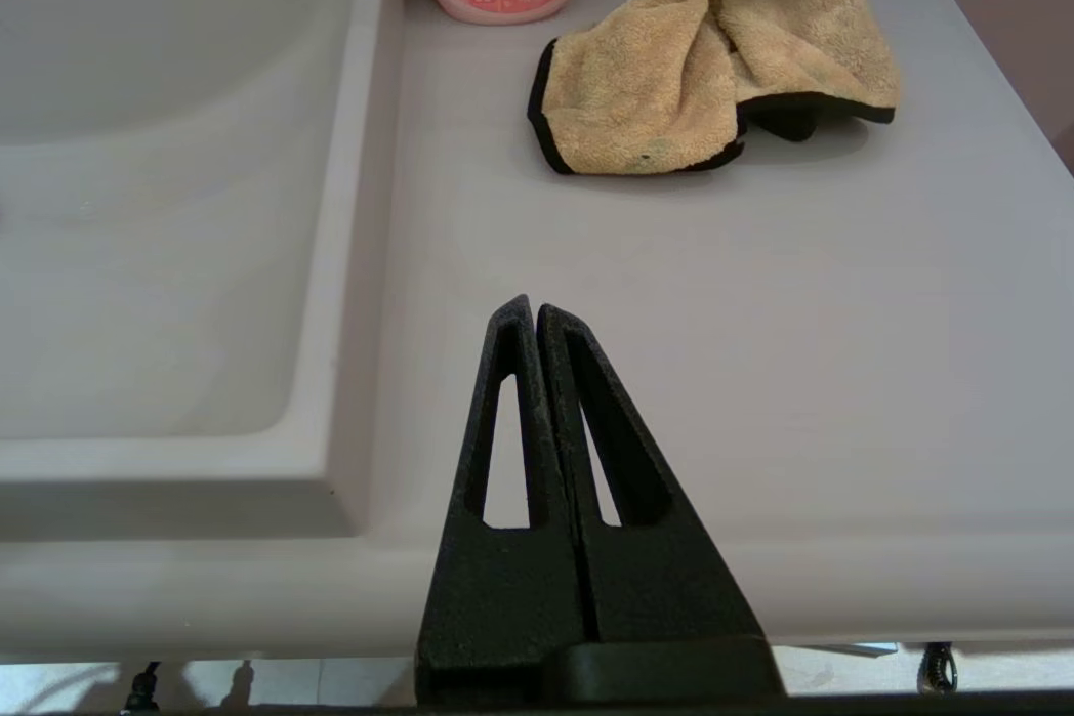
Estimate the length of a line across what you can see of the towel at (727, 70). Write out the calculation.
Actual span ≈ 18.1 cm
Endpoints: (532, 88), (892, 56)
Apparent span = √((892 − 532)² + (88 − 56)²) = 361 px
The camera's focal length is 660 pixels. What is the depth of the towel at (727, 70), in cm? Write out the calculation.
Distance from the camera = focal length × actual span / apparent span = 660 × 18.1 / 361 = 33.1 cm
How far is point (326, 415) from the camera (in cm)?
21.4
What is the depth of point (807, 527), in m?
0.24
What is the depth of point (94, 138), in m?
0.43
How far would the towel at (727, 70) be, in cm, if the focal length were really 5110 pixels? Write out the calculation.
Distance from the camera = focal length × actual span / apparent span = 5110 × 18.1 / 361 = 256.2 cm
